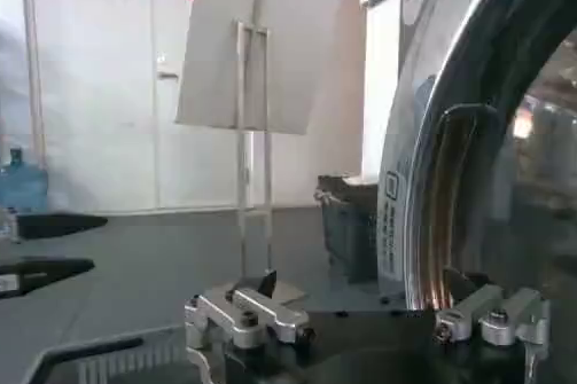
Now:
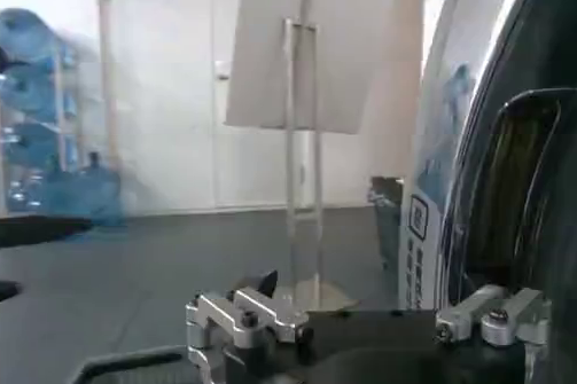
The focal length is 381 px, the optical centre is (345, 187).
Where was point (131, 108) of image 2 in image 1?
[61, 103]
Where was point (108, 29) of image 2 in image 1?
[33, 16]
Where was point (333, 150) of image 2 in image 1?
[280, 150]
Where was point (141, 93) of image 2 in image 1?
[73, 87]
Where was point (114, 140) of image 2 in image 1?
[40, 137]
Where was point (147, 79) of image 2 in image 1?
[80, 73]
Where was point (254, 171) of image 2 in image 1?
[197, 171]
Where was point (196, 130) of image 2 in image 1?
[135, 128]
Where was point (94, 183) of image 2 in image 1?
[17, 183]
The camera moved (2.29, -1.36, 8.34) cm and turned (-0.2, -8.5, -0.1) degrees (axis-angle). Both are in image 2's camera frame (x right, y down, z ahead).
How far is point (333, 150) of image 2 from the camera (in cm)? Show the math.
Same point in image 1: (280, 150)
Lens distortion: small
Corrected for the turn = (280, 150) rotated by (0.2, 8.5, 0.1) degrees = (337, 149)
Parallax in x = 337 − 333 = 4 px, too small to triangulate
Depth by eye ≈ 328.1 cm
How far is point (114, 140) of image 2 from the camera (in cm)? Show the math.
Same point in image 1: (40, 137)
Lens distortion: small
Corrected for the turn = (40, 137) rotated by (0.2, 8.5, 0.1) degrees = (123, 140)
Parallax in x = 123 − 114 = 9 px, too small to triangulate
Depth by eye ≈ 297.6 cm
